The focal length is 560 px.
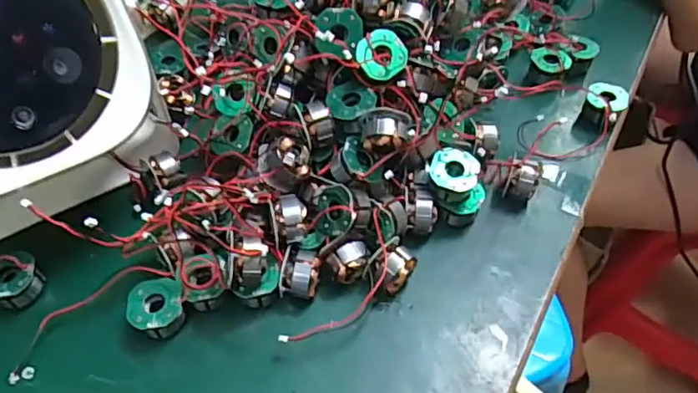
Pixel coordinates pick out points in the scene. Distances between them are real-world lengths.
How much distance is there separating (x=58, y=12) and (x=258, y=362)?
0.219m

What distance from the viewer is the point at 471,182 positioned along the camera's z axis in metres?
0.353

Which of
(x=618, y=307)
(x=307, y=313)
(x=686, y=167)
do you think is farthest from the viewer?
(x=618, y=307)

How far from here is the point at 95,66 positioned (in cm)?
30.2

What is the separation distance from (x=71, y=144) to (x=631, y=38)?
1.691 ft

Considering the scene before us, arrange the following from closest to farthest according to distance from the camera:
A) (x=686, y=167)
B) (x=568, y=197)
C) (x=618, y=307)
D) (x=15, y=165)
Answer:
(x=15, y=165)
(x=568, y=197)
(x=686, y=167)
(x=618, y=307)

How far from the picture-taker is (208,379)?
1.049 ft

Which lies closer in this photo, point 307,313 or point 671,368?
point 307,313

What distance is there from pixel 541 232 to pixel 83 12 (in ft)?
1.017

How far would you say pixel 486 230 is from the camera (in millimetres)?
385

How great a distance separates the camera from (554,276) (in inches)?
14.21

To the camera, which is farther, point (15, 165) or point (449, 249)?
point (449, 249)

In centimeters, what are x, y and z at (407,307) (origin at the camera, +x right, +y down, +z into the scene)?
(3.7, 6.9, 34.7)

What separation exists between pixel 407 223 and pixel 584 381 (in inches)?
35.24

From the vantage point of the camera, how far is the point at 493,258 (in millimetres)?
372

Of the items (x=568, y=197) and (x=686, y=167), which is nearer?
(x=568, y=197)

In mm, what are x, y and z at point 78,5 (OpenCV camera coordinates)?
(-143, -101, 296)

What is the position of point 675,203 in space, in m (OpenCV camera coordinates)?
(0.436, 0.009, 0.748)

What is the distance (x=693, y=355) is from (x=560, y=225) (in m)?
0.856

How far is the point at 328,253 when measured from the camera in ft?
1.124

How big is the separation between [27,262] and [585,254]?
795 millimetres

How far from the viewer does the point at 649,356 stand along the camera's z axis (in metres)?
1.080

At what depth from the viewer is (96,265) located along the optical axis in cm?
36.5
